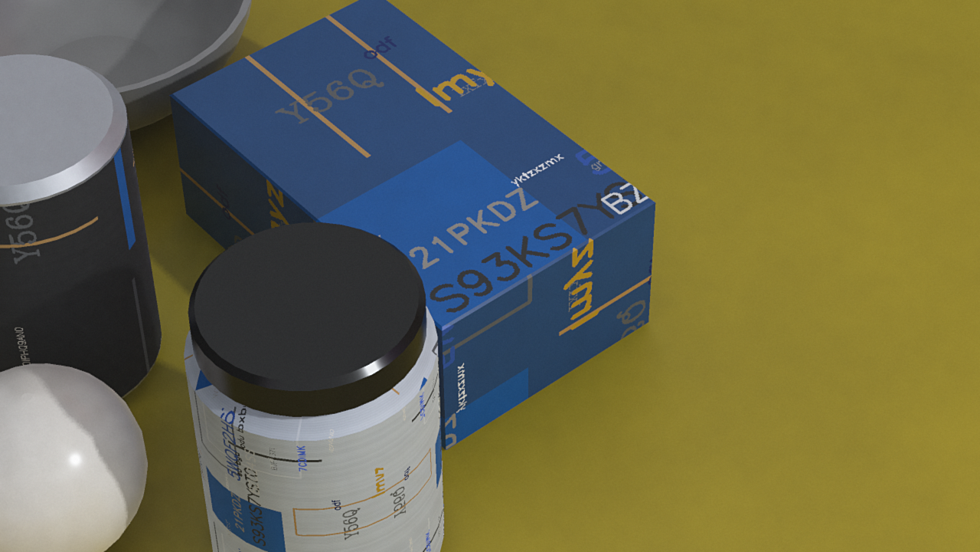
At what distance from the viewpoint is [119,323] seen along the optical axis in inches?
29.94

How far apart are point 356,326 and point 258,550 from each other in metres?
0.086

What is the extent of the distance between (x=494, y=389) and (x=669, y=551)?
83 mm

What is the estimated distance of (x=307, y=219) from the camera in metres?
0.769

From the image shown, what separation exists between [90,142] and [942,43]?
38.1 cm

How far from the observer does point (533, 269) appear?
74.6 centimetres

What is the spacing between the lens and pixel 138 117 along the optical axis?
853 mm

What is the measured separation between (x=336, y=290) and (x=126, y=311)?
0.124 m

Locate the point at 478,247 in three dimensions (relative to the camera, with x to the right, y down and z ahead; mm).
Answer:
(-4, -10, 754)

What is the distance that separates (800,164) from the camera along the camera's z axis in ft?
2.864

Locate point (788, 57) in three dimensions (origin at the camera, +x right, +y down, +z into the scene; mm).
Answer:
(123, -90, 920)

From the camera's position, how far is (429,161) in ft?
2.576

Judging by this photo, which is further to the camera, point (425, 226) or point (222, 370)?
point (425, 226)

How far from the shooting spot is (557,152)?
2.585ft

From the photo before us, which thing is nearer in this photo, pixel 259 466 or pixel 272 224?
pixel 259 466

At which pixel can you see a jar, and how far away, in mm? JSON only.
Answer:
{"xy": [316, 395], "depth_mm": 640}

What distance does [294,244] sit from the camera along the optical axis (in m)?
0.679
